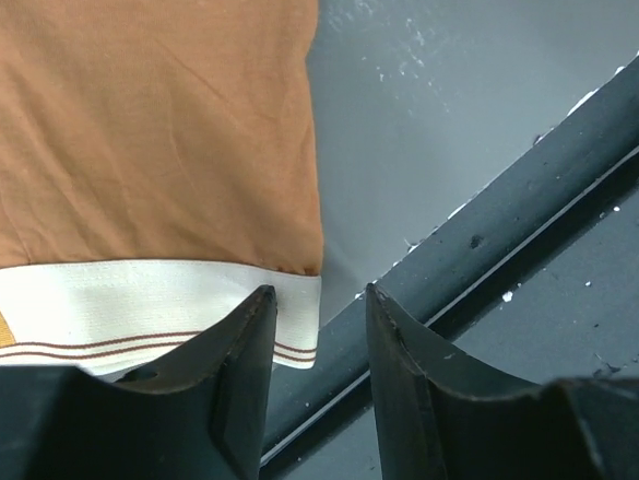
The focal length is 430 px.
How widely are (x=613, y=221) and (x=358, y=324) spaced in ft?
0.348

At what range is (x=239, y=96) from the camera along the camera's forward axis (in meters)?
0.137

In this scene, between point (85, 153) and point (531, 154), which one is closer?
point (85, 153)

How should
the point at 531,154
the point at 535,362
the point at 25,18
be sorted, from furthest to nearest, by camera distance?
the point at 535,362 > the point at 531,154 > the point at 25,18

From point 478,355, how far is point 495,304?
23mm

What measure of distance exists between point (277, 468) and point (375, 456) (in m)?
0.043

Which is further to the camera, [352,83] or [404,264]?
[404,264]

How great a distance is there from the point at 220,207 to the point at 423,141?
0.241ft

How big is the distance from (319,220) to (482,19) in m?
0.085

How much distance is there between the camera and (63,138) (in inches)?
5.33

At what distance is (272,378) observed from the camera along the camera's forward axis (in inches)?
6.89

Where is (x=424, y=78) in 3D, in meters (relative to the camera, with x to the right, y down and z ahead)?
(0.035, -0.054, 0.142)

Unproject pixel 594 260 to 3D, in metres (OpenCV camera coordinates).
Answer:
(0.109, 0.008, 0.168)

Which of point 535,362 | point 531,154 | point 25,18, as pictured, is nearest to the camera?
point 25,18

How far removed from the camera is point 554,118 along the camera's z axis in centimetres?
15.0

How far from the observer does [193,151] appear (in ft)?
0.457

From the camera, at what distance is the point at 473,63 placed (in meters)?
0.142

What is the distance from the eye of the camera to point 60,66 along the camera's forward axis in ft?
0.425

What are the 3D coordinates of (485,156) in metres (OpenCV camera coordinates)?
(0.059, -0.030, 0.152)

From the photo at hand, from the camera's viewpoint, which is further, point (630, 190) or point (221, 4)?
point (630, 190)

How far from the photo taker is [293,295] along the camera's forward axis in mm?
155

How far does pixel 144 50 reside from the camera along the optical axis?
0.131m

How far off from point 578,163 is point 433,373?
0.433ft
